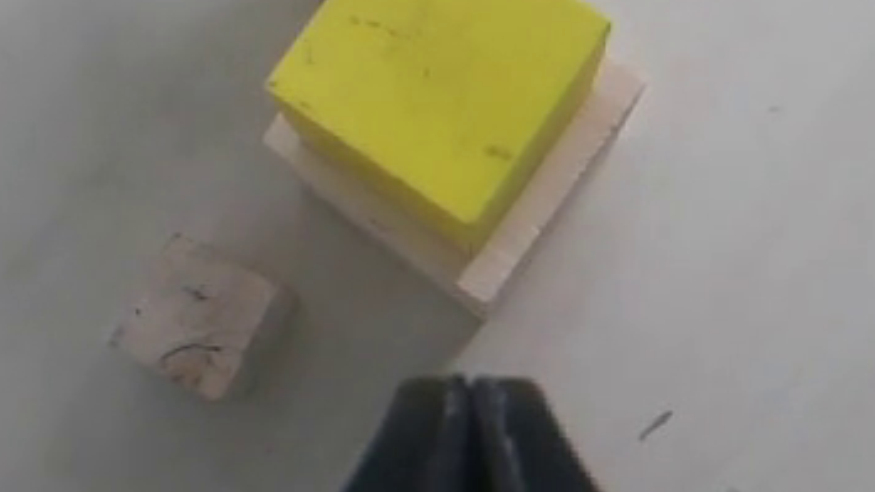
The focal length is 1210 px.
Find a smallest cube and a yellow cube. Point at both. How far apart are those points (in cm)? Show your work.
Smallest cube: at (206, 317), depth: about 37.2 cm
Yellow cube: at (441, 65), depth: about 28.2 cm
Difference in the image plane: about 10.2 cm
Depth difference = 37.2 - 28.2 = 9.0 cm
Distance = sqrt(difference in the image plane^2 + depth difference^2) = sqrt(10.2^2 + 9.0^2) = 13.6 cm
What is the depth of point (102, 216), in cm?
41.8
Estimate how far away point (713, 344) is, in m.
0.407
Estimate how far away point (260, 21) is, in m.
0.431
